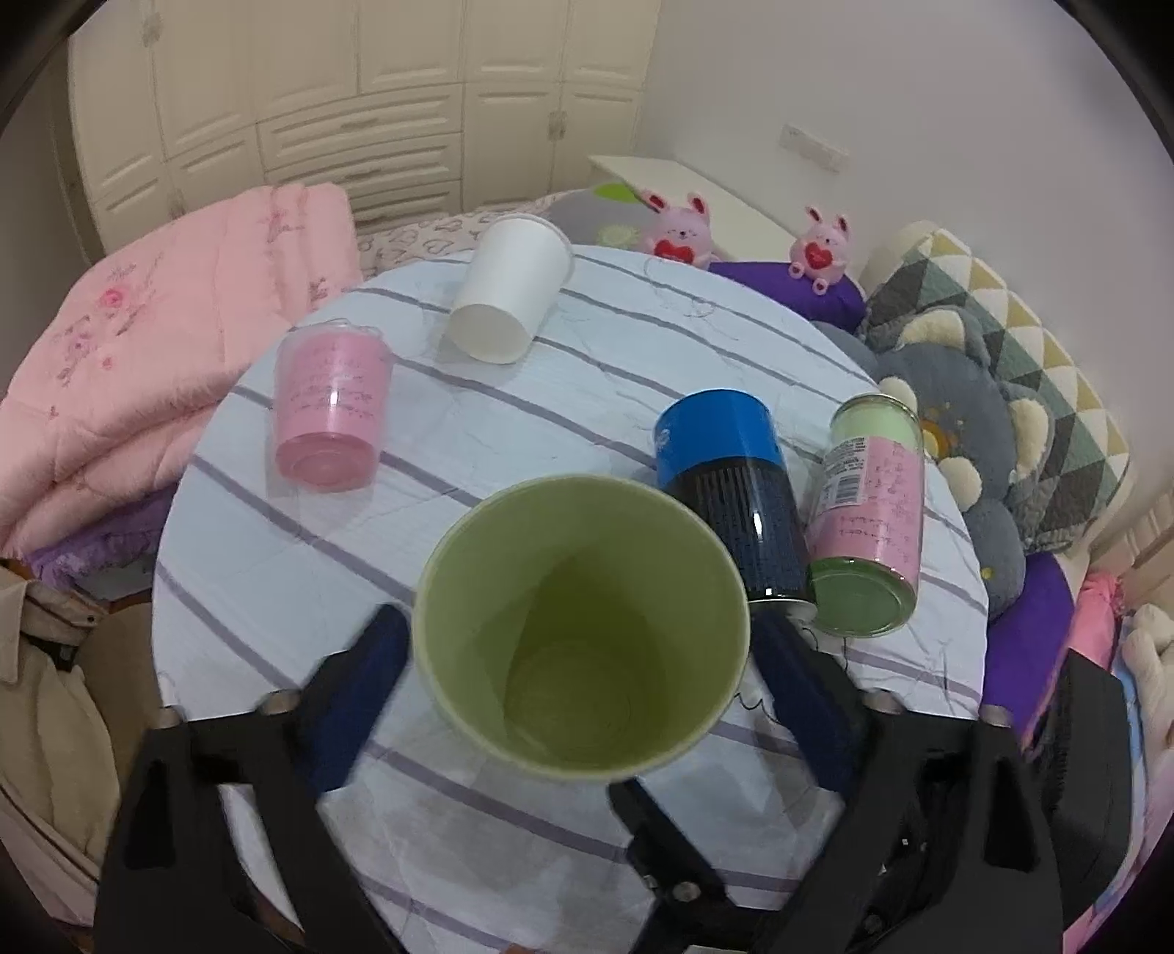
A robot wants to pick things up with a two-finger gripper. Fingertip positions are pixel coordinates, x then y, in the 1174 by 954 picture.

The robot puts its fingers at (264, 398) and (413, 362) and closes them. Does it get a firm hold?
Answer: Yes

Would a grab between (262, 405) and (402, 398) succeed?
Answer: Yes

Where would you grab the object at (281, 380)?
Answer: [[263, 422], [406, 395]]

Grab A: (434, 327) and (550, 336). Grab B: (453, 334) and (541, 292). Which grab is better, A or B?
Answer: A

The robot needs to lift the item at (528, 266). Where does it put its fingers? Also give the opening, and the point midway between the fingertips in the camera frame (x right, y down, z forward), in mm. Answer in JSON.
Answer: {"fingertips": [[454, 279], [565, 296]], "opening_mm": 75, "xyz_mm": [-44, -127, 270]}

